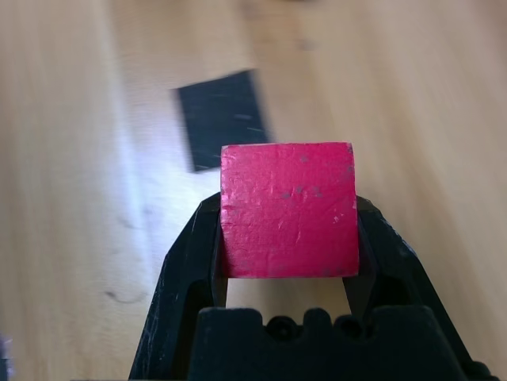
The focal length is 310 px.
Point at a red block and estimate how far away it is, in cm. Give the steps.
Location: (287, 208)
Edge pixels: (220, 212), (355, 209)
Span in the image = sqrt((355 - 220)^2 + (212 - 209)^2) = 135 px
Real span: about 4.0 cm
Depth = focal length * real span / span in the image = 310 * 4.0 / 135 = 9.2 cm
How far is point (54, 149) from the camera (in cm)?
18.0
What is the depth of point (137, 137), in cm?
17.8
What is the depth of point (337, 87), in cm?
17.5
